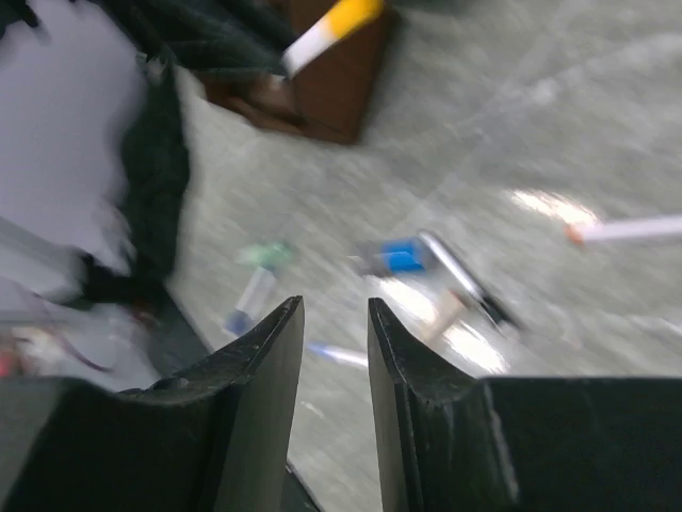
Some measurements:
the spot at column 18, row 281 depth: 56 centimeters
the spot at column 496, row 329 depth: 32 centimeters
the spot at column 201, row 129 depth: 66 centimeters
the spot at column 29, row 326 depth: 81 centimeters
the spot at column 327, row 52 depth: 38 centimeters
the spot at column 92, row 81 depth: 79 centimeters
